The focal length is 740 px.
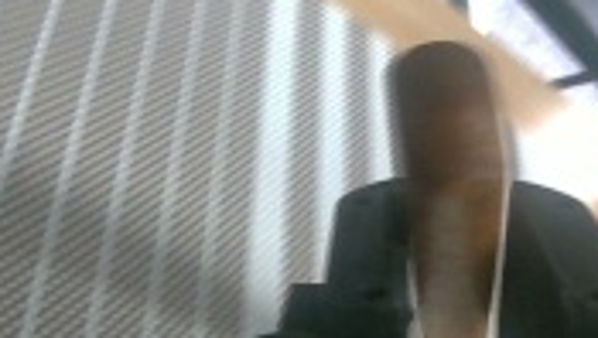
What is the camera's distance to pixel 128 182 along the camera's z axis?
0.606 feet

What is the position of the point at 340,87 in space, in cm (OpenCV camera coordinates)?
(1.5, -2.8, 26.0)

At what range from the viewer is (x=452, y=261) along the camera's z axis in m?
0.090

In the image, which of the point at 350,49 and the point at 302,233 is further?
the point at 350,49

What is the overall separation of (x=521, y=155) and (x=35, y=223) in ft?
0.742

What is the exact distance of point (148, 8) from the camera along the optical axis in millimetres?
217

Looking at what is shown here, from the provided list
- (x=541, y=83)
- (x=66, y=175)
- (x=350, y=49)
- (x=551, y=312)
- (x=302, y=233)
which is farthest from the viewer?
(x=541, y=83)

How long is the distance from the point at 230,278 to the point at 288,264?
0.020 meters

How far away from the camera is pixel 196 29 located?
226 mm

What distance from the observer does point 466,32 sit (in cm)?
34.6

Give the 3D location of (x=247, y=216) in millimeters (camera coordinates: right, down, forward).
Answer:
(-13, 13, 204)

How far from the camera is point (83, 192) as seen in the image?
17.6 centimetres

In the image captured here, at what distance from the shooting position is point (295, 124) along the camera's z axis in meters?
0.235

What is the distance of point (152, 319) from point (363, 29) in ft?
0.518

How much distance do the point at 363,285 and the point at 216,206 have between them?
11.9 cm

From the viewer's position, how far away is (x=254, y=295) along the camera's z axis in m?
0.193

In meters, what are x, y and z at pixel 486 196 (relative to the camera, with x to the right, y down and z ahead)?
(0.021, 0.003, 0.081)

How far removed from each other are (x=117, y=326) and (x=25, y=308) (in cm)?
2.0

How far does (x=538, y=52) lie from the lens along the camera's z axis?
1735 millimetres

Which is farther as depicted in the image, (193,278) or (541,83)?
(541,83)

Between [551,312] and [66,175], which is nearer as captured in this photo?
[551,312]

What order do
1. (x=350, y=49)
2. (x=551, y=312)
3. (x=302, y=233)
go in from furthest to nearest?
(x=350, y=49), (x=302, y=233), (x=551, y=312)

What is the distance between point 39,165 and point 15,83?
0.021 m
